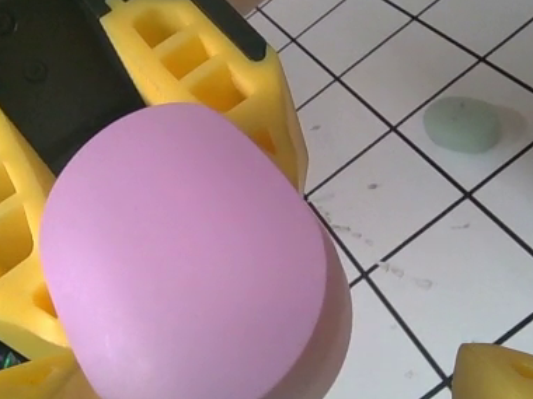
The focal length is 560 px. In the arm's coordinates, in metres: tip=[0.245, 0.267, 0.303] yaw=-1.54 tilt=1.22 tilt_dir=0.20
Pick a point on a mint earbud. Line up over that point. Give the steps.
Mint earbud: pixel (464, 125)
Going straight down, the gripper lands at: (279, 376)
Gap right in the image ≈ 0.047 m
Gap up in the image ≈ 0.275 m
Image right, in the arm's axes = (cos(yaw), sin(yaw)) = (cos(-1.54), sin(-1.54)) = (0.031, -1.000)
Image up, in the arm's axes = (-sin(yaw), cos(yaw)) = (1.000, 0.031)
Move = gap right × image right + gap up × image up = 0.047 × (0.031, -1.000) + 0.275 × (1.000, 0.031) = (0.276, -0.038) m
Target = tip + move = (0.245, 0.267) + (0.276, -0.038) = (0.521, 0.229) m
Length of the move = √(0.276² + (-0.038)²) = 0.279 m
Lined up before moving (within 0.02 m)? 0.279 ≥ 0.02, so no
